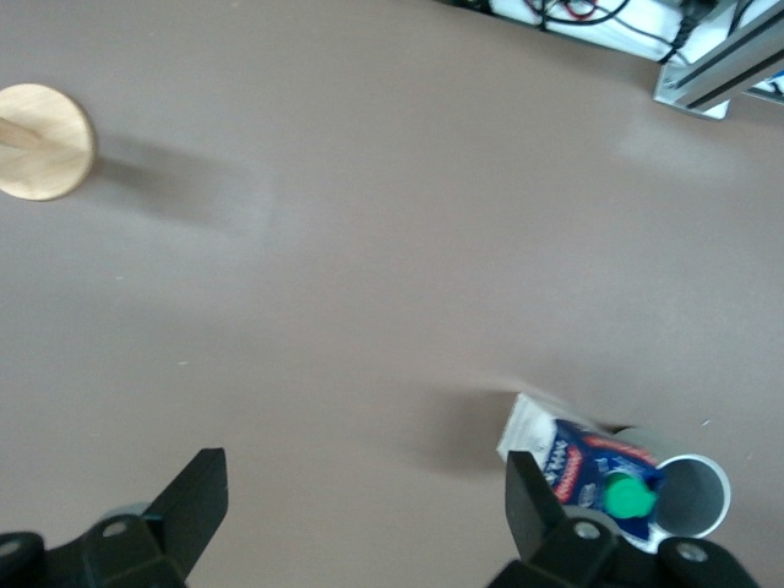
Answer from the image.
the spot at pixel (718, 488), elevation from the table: 9.0 cm
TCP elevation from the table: 37.0 cm
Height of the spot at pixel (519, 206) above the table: 0.0 cm
